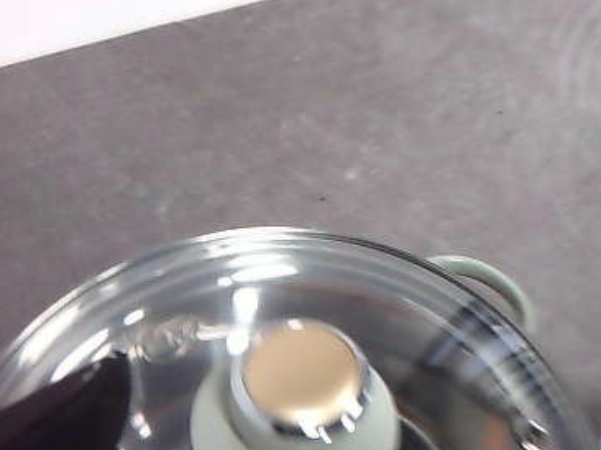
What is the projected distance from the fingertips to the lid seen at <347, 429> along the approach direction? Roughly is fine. about 10 centimetres
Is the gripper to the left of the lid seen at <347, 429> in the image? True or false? false
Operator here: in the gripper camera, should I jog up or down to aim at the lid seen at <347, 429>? down
